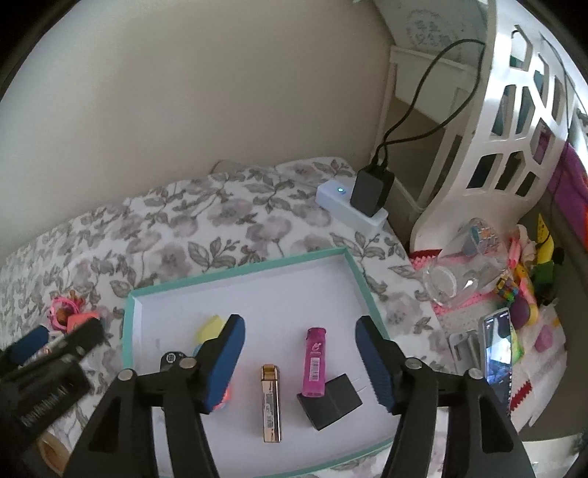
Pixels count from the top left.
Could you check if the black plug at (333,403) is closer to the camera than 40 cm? yes
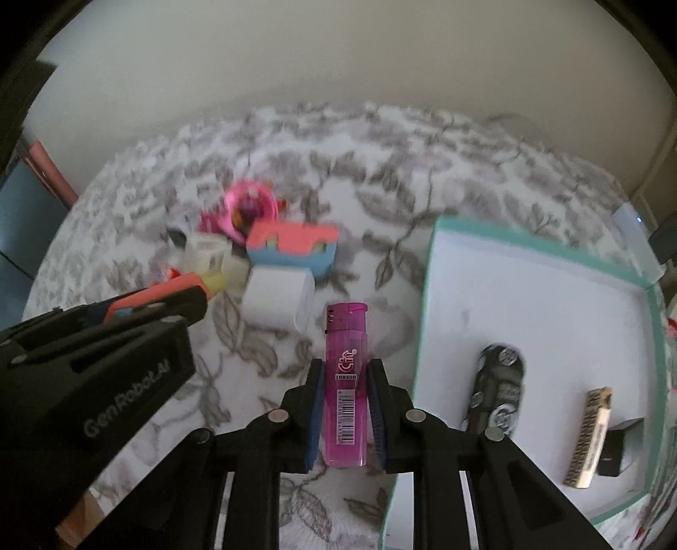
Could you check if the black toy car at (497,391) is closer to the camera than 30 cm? yes
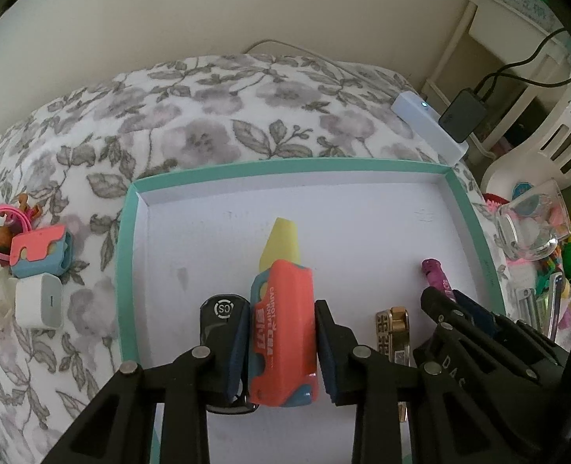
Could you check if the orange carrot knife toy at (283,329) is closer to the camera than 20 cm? yes
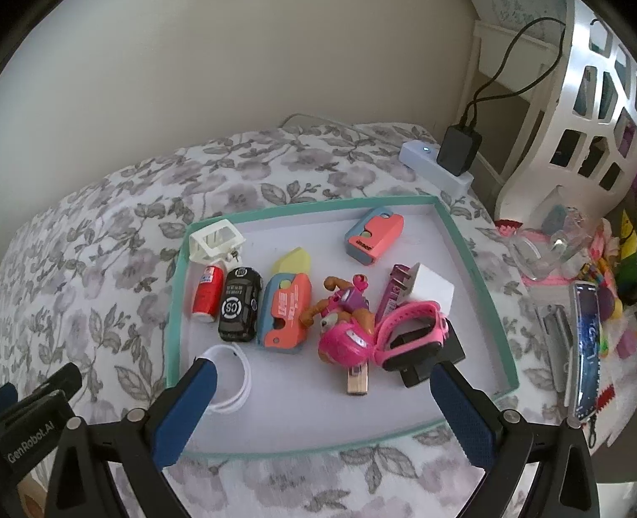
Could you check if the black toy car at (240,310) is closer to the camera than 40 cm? yes
